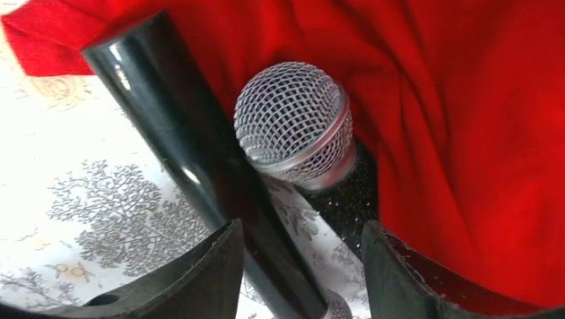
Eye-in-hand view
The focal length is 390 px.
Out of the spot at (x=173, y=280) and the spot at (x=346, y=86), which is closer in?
spot at (x=173, y=280)

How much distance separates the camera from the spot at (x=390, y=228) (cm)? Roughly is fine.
17

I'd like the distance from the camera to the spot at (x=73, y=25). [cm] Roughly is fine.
16

